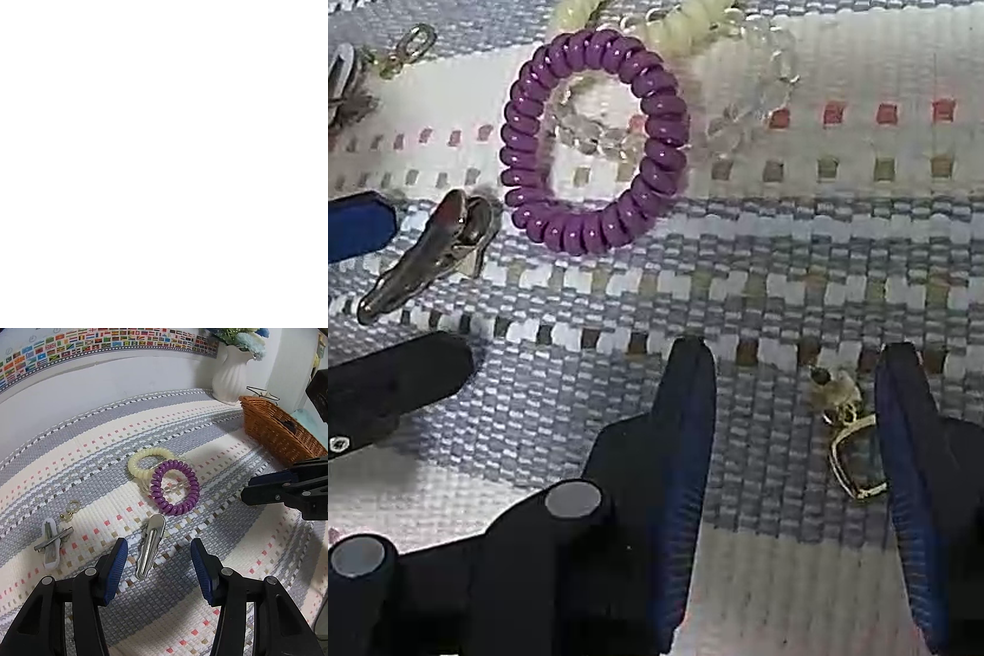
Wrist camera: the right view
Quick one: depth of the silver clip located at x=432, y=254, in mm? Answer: 196 mm
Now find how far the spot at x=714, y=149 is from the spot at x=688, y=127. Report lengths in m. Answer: 0.010 m
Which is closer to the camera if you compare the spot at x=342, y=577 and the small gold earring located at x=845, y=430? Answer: the spot at x=342, y=577
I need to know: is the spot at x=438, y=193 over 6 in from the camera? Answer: yes
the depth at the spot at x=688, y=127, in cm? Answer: 17.3 cm
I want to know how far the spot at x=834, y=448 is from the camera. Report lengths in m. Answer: 0.139 m
